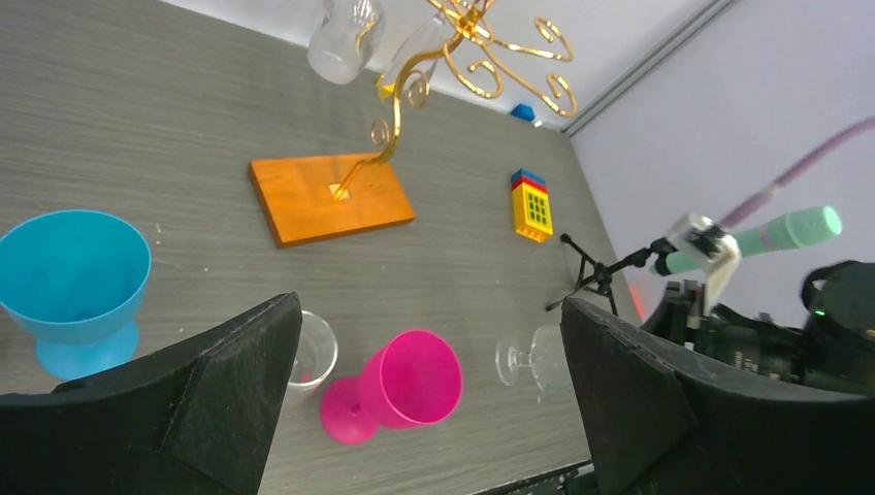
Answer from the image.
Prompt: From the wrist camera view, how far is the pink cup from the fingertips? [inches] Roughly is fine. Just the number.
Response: 13

